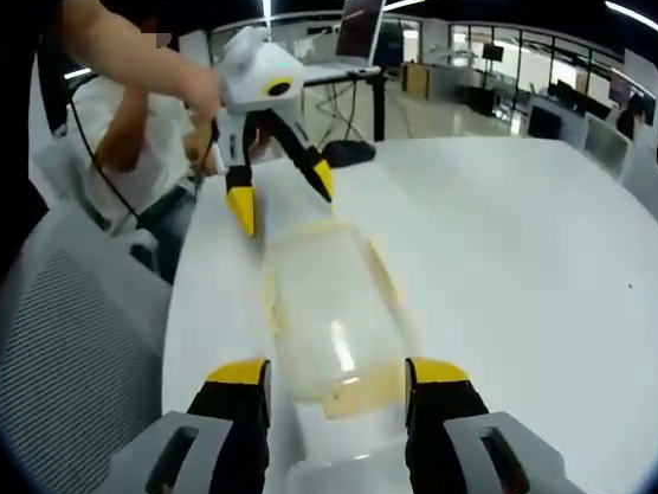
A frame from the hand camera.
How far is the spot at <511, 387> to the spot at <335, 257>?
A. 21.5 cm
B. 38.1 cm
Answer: A
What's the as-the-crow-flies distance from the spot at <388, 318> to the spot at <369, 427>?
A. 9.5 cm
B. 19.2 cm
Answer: A
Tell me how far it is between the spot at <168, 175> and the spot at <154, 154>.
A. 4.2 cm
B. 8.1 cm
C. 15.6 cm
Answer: B
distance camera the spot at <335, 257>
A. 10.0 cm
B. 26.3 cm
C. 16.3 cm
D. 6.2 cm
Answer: B
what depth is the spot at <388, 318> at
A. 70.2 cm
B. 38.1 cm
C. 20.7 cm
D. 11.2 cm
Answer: C
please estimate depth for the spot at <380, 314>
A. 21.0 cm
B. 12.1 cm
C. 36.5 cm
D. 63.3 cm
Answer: A
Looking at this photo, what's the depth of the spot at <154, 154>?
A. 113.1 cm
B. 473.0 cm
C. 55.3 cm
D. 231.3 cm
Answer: C
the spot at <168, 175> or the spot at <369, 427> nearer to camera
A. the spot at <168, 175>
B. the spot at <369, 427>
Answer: B
